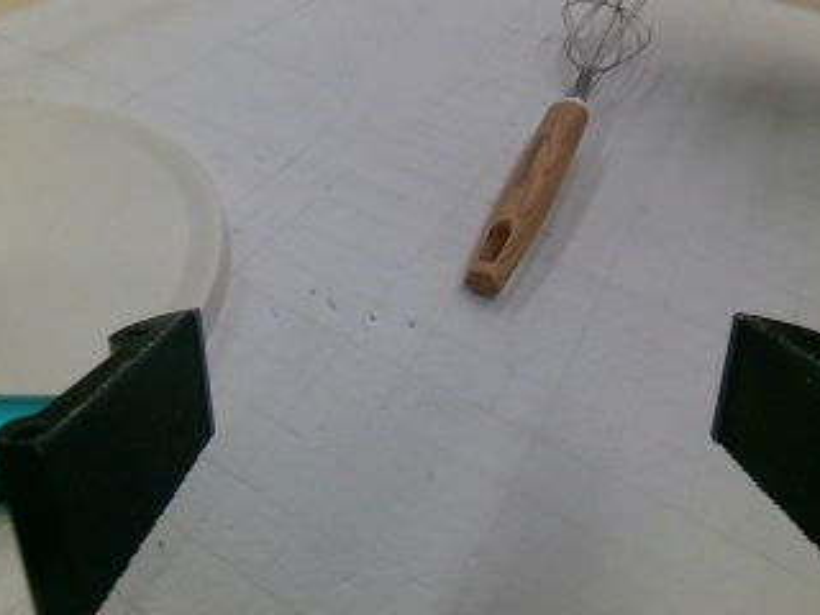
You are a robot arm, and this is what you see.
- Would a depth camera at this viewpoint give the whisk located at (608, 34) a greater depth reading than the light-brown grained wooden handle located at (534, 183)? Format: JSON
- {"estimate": "yes"}
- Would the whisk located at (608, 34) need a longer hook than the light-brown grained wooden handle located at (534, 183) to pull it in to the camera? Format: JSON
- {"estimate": "yes"}
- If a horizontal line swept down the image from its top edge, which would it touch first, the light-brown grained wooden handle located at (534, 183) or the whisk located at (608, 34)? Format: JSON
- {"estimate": "the whisk"}
